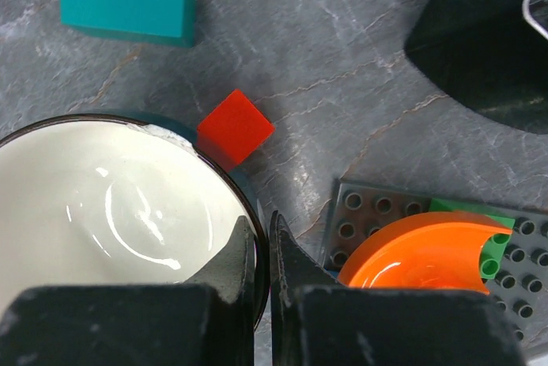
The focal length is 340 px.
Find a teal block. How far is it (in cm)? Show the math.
Pixel: (135, 17)
Edges: (62, 19), (194, 19)
Apparent size = 194 − 62 = 132 px
True size ≈ 5.4 cm
Distance from the camera = focal length × true size / apparent size = 340 × 5.4 / 132 = 13.9 cm
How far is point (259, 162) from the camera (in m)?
0.180
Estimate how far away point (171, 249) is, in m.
0.154
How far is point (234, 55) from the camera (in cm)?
16.8
